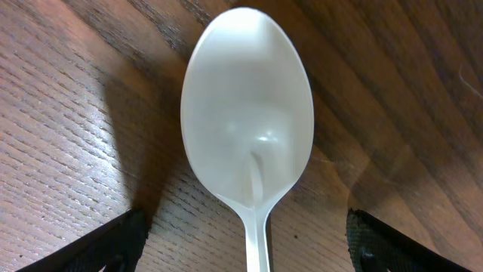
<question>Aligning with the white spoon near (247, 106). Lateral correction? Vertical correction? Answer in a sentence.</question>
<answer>For the TCP to aim directly at the white spoon, the required in-plane correction is 0 inches to the right and 2 inches up.</answer>
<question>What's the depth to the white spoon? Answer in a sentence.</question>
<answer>The camera sees the white spoon at a depth of 3 inches.</answer>
